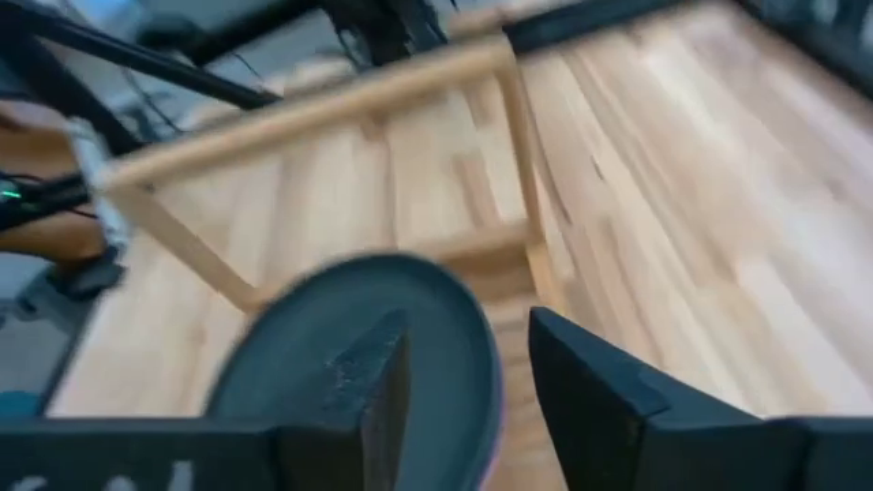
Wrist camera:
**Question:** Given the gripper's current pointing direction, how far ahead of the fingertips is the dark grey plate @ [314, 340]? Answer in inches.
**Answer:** 6.4in along the approach axis.

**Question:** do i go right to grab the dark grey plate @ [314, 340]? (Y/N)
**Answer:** N

